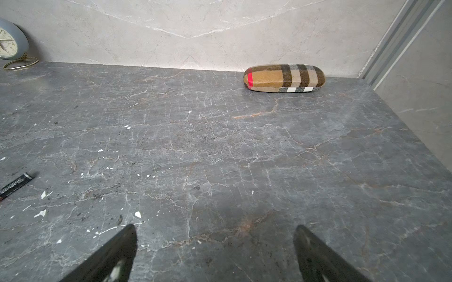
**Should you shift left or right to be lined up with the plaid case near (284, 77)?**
Right!

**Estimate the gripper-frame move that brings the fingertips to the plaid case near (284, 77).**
Right: 139 mm, then up: 53 mm, then forward: 269 mm

